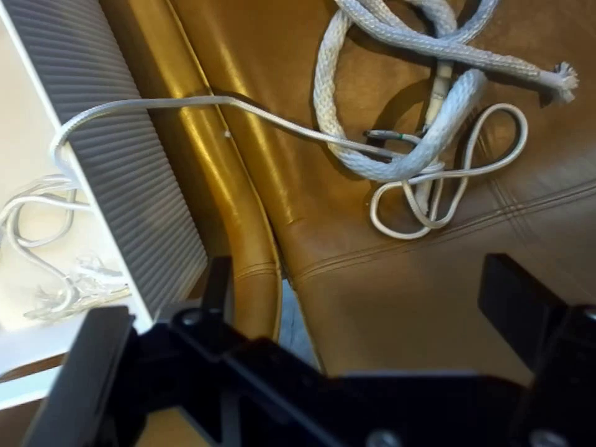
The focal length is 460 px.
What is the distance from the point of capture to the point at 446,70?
1.347ft

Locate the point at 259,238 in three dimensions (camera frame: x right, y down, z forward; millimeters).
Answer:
(-38, 14, 445)

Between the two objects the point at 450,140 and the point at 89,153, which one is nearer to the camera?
the point at 89,153

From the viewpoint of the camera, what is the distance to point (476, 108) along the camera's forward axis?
41.9 centimetres

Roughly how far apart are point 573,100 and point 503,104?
0.060 m

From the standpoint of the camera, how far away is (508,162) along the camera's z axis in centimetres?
42.7

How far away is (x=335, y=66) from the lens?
415mm

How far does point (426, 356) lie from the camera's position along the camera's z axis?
0.304 m

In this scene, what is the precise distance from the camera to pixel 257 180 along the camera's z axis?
44.6cm

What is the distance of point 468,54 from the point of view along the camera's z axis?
1.285 ft

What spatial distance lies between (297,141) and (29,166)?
0.271 m

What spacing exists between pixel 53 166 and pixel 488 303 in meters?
0.433

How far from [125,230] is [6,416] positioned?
0.887ft

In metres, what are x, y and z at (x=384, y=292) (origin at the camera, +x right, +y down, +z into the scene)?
(0.073, 0.058, 0.389)

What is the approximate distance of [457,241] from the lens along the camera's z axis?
42.1 cm

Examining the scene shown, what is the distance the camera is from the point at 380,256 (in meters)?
0.429

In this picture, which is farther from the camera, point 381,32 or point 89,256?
point 89,256

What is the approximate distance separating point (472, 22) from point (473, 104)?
7.2 centimetres

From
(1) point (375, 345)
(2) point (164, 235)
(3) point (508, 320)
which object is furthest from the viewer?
(2) point (164, 235)

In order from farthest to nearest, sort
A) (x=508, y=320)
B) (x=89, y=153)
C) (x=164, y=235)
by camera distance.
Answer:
1. (x=164, y=235)
2. (x=89, y=153)
3. (x=508, y=320)

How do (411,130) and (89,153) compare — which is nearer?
(89,153)

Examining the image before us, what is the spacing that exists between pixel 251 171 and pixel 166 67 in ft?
0.403

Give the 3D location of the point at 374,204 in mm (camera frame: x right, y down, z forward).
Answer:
(72, -18, 436)
